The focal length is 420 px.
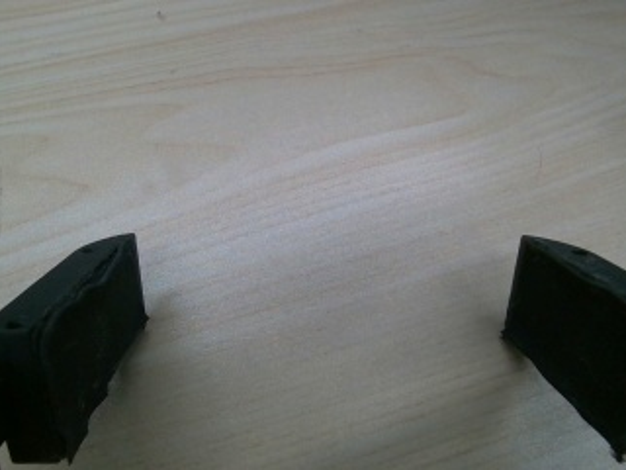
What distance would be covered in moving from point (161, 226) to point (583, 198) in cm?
11.6

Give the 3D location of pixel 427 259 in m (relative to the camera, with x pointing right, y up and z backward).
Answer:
(0.029, -0.006, -0.111)

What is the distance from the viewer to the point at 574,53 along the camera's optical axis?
147mm

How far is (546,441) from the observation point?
3.70 inches

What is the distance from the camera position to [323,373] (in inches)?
3.85

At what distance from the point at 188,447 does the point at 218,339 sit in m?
0.024

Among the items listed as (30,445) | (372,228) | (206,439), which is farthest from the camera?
(372,228)

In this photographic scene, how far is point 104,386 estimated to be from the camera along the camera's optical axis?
7.3 cm

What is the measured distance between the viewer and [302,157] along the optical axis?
0.404 ft

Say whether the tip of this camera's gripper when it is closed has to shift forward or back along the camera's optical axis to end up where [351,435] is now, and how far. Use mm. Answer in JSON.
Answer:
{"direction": "back", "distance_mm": 21}

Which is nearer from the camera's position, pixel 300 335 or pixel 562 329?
pixel 562 329

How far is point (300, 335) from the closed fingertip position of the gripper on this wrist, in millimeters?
22

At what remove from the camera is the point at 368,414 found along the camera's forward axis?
0.095 metres

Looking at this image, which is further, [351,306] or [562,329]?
[351,306]

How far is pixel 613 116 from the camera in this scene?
135 millimetres

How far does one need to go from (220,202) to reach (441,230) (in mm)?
60

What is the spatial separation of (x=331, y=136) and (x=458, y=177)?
3.8 centimetres

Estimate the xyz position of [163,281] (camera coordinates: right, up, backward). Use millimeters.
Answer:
(-38, -12, -105)

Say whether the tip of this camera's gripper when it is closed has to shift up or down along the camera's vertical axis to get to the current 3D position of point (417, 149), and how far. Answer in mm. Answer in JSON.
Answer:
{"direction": "up", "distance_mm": 31}

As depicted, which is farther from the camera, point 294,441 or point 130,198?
point 130,198

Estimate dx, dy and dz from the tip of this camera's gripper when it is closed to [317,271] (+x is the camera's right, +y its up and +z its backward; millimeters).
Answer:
(-2, -3, 4)

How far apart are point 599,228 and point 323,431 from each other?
9.0 cm

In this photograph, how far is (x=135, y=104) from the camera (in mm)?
129

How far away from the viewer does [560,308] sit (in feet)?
0.257

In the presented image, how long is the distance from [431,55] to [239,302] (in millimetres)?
104

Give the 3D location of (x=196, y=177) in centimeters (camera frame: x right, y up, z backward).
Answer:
(-3.3, 1.6, -11.9)

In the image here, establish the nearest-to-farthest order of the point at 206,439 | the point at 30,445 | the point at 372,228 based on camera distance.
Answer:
the point at 30,445 < the point at 206,439 < the point at 372,228
